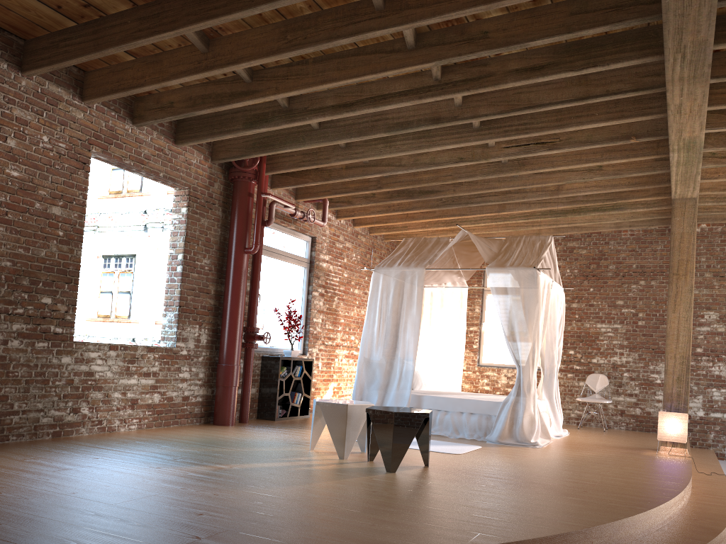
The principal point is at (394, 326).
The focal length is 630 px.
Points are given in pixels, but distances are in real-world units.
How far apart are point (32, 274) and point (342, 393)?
18.9ft

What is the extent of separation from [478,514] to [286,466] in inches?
71.7

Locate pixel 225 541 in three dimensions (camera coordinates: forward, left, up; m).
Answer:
(2.95, 0.79, -1.02)

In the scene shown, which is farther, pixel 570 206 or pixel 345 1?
pixel 570 206

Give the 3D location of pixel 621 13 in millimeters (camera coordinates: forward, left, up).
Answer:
(4366, -1577, 2182)

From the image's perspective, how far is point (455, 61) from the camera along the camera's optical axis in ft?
16.2

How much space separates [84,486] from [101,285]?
2065 cm

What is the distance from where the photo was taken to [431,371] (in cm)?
990

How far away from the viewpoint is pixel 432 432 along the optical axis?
7.74 metres

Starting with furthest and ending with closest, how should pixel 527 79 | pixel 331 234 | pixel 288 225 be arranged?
pixel 331 234 > pixel 288 225 > pixel 527 79

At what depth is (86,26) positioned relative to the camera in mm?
4935

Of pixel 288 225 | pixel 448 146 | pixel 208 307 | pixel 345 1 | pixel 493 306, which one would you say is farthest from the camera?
pixel 493 306

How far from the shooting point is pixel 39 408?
5507mm

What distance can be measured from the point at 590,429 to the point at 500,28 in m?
6.94

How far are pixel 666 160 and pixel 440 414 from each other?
408cm

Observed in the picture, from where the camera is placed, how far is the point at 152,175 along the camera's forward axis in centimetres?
665

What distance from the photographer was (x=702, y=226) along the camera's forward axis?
32.7ft

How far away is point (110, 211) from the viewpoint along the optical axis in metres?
22.6

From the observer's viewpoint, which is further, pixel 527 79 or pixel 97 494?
pixel 527 79

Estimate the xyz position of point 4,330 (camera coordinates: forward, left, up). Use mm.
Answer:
(5199, 3238, -37)

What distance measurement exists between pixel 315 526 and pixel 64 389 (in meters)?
3.59

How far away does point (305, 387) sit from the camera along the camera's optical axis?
9.01m

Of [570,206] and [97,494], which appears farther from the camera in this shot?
[570,206]
